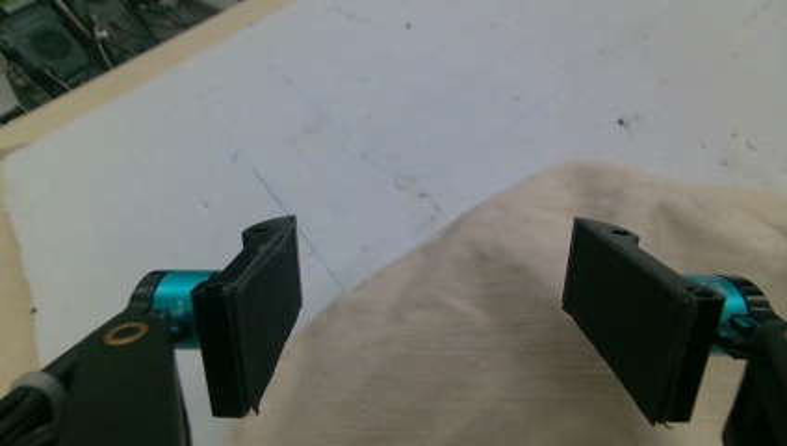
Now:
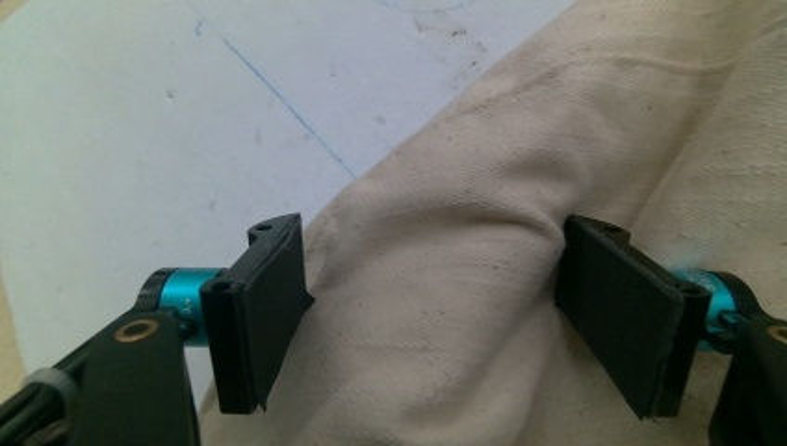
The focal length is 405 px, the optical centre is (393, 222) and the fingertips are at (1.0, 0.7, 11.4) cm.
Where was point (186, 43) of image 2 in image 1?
[223, 168]
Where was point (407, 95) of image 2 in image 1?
[385, 234]
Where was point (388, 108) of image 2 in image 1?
[371, 241]
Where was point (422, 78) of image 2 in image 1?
[396, 223]
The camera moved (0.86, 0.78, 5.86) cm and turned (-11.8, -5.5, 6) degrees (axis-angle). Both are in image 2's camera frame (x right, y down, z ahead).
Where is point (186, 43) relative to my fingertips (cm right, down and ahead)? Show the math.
In image 1: (223, 168)
Lens distortion: small
Without the rotation = (223, 168) rotated by (11.8, 5.5, -6) degrees = (252, 100)
Disparity in x = 252 - 186 = 66 px
Pixels from centre = 252 - 393 = -141 px
Depth = (focal length · move right - pixels from centre · move ahead) / disparity = (405 · 0.86 - (-141) · 5.86) / 66 = (348.3 - (-826.26)) / 66 = 1174.56 / 66 = 17.8 cm
Right of the camera ≈ -9.3 cm
Down from the camera ≈ -7.9 cm
Offset = (right, down, depth) - fingertips = (-9.3, -7.9, 17.8) - (1.0, 0.7, 11.4) = (-10.3, -8.6, 6.4) cm
Between the fingers? no
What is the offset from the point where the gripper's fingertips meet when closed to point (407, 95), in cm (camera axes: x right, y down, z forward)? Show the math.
In image 1: (385, 234)
Lens distortion: small
Without the rotation = (385, 234) rotated by (11.8, 5.5, -6) degrees = (421, 149)
Disparity in y = 149 - 95 = 54 px
Pixels from centre = 149 - 222 = -73 px
Depth = (focal length · move down - pixels from centre · move ahead) / disparity = (405 · 0.78 - (-73) · 5.86) / 54 = (315.9 - (-427.78)) / 54 = 743.68 / 54 = 13.8 cm
Right of the camera = (x - centre x) · depth / focal length = (407 - 393) · 13.8 / 405 = 0.5 cm
Down from the camera = (y - centre y) · depth / focal length = (95 - 222) · 13.8 / 405 = -4.3 cm
Offset = (right, down, depth) - fingertips = (0.5, -4.3, 13.8) - (1.0, 0.7, 11.4) = (-0.5, -5.0, 2.4) cm
Between the fingers? no
